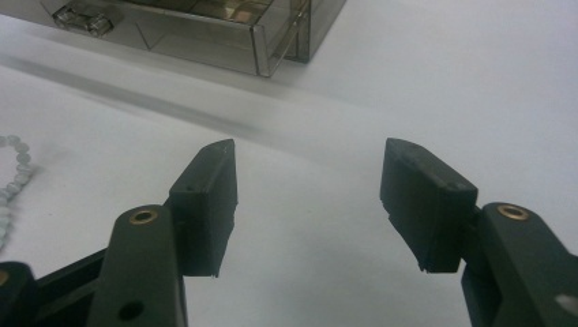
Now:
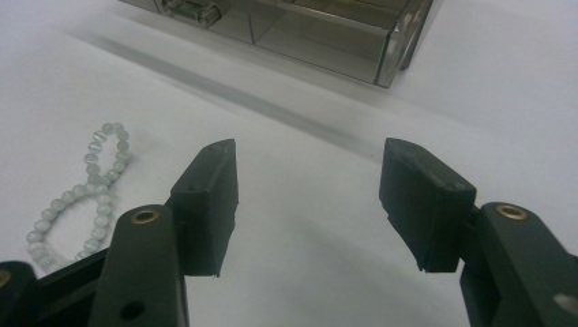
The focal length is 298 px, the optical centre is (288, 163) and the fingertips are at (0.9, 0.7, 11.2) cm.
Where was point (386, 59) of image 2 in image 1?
[258, 51]
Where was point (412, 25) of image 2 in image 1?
[298, 20]
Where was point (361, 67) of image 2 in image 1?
[248, 62]
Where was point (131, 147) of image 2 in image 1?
[33, 159]
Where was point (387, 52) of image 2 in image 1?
[256, 44]
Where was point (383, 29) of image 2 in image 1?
[244, 24]
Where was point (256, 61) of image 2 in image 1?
[169, 68]
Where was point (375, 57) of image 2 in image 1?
[249, 50]
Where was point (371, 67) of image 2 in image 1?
[250, 60]
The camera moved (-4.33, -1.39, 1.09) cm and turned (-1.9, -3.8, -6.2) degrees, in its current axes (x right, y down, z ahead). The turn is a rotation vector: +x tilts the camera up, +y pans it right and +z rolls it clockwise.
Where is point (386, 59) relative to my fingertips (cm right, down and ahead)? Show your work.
In image 1: (258, 51)
Lens distortion: small
With the camera's turn undone = (258, 51) rotated by (1.9, 3.8, 6.2) degrees = (290, 38)
Shift in x = 290 - 386 = -96 px
Pixels from centre = 290 - 288 = 2 px
Depth = (focal length × move right - pixels from centre × move ahead) / shift = (298 × (-4.33) - 2 × 1.09) / (-96) = (-1290.34 - 2.18) / (-96) = -1292.52 / (-96) = 13.5 cm
Right of the camera = (x - centre x) × depth / focal length = (386 - 288) × 13.5 / 298 = 4.4 cm
Down from the camera = (y - centre y) × depth / focal length = (59 - 163) × 13.5 / 298 = -4.7 cm
Offset = (right, down, depth) - fingertips = (4.4, -4.7, 13.5) - (0.9, 0.7, 11.2) = (3.5, -5.4, 2.3) cm
Between the fingers? no
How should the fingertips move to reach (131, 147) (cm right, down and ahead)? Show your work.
In image 1: (33, 159)
Lens distortion: small
With the camera's turn undone = (33, 159) rotated by (1.9, 3.8, 6.2) degrees = (67, 124)
Shift in x = 67 - 131 = -64 px
Pixels from centre = 67 - 288 = -221 px
Depth = (focal length × move right - pixels from centre × move ahead) / shift = (298 × (-4.33) - (-221) × 1.09) / (-64) = (-1290.34 - (-240.89)) / (-64) = -1049.45 / (-64) = 16.4 cm
Right of the camera = (x - centre x) × depth / focal length = (131 - 288) × 16.4 / 298 = -8.6 cm
Down from the camera = (y - centre y) × depth / focal length = (147 - 163) × 16.4 / 298 = -0.9 cm
Offset = (right, down, depth) - fingertips = (-8.6, -0.9, 16.4) - (0.9, 0.7, 11.2) = (-9.5, -1.6, 5.2) cm
Between the fingers? no
